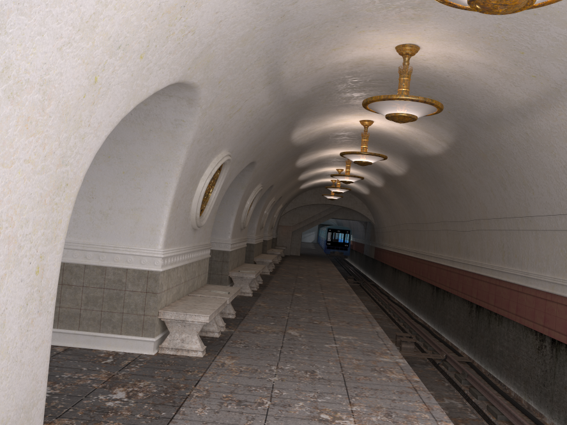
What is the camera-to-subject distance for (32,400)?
3.70 m

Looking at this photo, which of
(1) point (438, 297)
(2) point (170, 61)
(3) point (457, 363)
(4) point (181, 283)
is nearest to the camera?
(2) point (170, 61)

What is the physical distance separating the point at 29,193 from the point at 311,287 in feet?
42.4

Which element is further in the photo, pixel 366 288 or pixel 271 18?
pixel 366 288

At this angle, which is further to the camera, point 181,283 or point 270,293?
point 270,293

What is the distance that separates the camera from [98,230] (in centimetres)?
670

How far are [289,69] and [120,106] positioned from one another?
333 cm

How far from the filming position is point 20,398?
3.54 m

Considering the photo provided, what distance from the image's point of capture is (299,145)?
1356 cm

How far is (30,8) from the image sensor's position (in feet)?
8.57

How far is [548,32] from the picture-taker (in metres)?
5.60

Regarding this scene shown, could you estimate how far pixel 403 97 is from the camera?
21.6 feet

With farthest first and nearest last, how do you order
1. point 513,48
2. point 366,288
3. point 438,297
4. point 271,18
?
point 366,288 → point 438,297 → point 513,48 → point 271,18

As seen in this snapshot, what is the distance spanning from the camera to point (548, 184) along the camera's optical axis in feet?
27.5

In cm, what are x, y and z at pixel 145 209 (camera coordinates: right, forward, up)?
(-162, 666, 3)

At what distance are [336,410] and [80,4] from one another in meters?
3.92

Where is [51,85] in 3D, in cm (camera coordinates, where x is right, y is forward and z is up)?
(-126, 311, 69)

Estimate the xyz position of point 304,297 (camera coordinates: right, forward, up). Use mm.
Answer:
(511, 13473, -2018)

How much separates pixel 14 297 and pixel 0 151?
0.93 meters

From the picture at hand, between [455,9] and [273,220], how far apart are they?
20.2 meters

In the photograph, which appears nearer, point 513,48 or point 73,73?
point 73,73

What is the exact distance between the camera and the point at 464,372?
10788 millimetres

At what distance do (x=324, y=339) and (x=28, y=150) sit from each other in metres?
6.10
